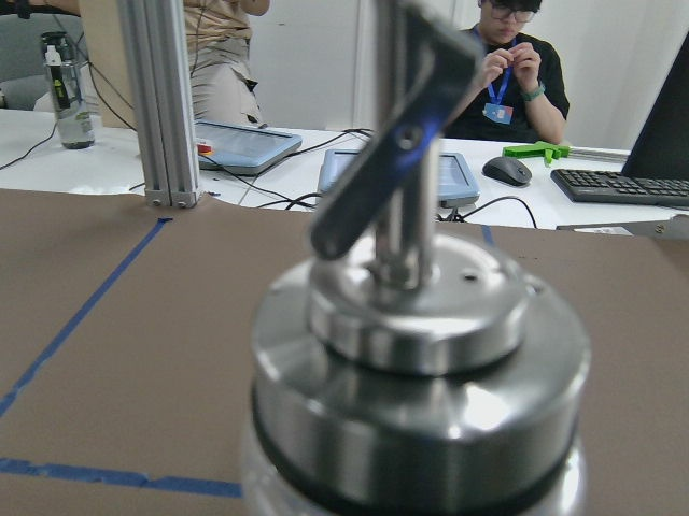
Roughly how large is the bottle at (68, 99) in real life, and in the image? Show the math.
True span ≈ 23.9 cm
Edges: (53, 32), (79, 147)
Span in the image = √((79 - 53)² + (147 - 32)²) = 118 px
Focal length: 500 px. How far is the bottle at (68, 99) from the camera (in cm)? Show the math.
Distance from the camera = focal length · true span / span in the image = 500 · 23.9 / 118 = 101.3 cm
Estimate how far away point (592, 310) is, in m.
0.50
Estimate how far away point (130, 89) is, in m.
0.56
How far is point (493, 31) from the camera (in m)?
1.57
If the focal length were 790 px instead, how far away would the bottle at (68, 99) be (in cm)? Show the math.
Distance from the camera = focal length · true span / span in the image = 790 · 23.9 / 118 = 160.0 cm
